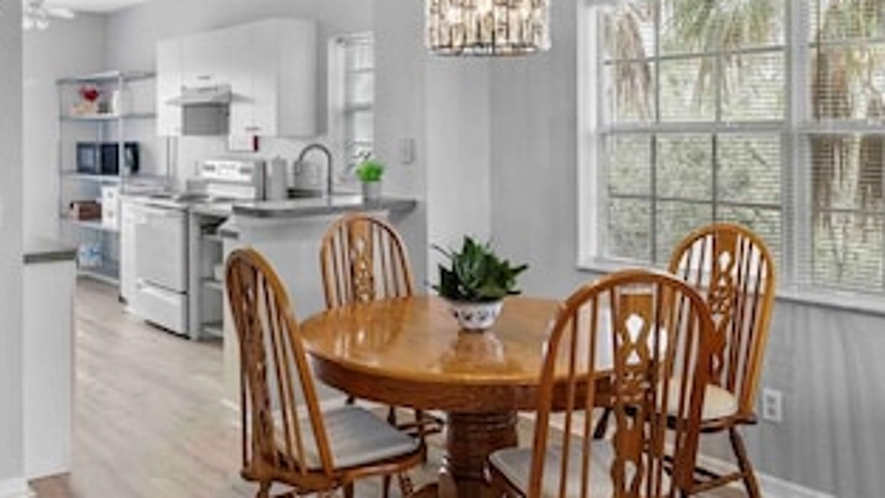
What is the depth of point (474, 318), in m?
2.853
